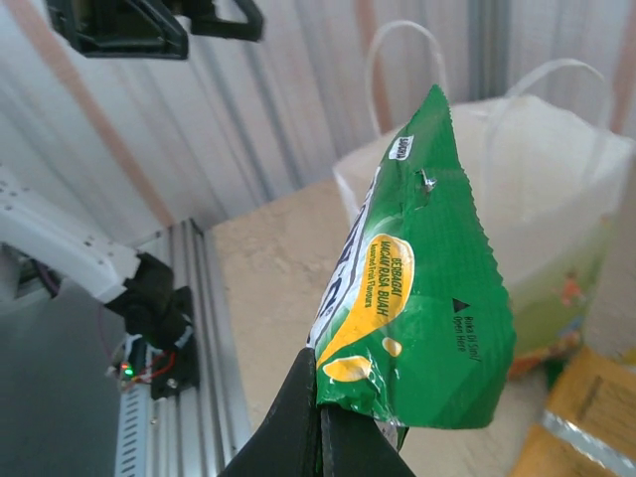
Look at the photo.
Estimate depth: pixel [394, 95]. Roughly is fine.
839 mm
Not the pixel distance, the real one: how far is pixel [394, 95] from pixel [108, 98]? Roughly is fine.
557 mm
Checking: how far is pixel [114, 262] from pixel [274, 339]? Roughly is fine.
236 mm
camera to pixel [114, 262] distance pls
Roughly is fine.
483 mm
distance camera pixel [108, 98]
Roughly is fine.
680 mm
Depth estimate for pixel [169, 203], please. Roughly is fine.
828 mm
